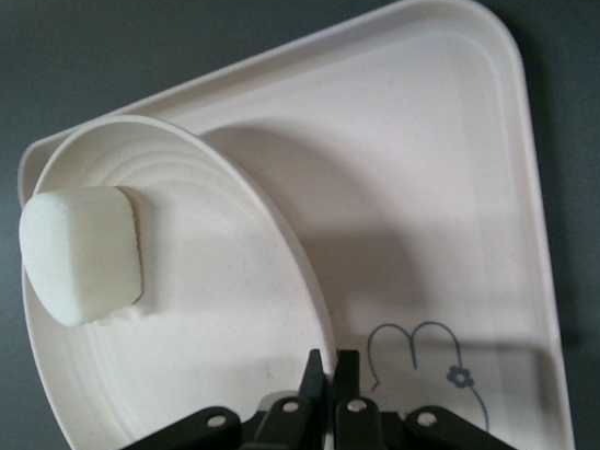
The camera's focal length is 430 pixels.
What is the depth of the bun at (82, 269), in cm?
18.8
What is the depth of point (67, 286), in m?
0.175
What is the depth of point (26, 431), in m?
0.316
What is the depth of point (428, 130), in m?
0.161
